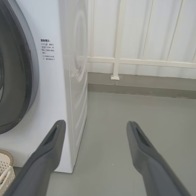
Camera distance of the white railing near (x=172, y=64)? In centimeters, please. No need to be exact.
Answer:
Around 121 cm.
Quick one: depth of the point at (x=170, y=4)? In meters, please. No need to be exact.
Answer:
It's roughly 1.09 m from the lens.
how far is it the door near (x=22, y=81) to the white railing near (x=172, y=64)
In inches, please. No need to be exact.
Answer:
Around 46 in.
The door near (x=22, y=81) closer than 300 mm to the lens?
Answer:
no
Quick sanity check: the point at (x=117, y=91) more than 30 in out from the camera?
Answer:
yes
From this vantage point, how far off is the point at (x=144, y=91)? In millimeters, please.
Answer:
1220 mm, roughly.
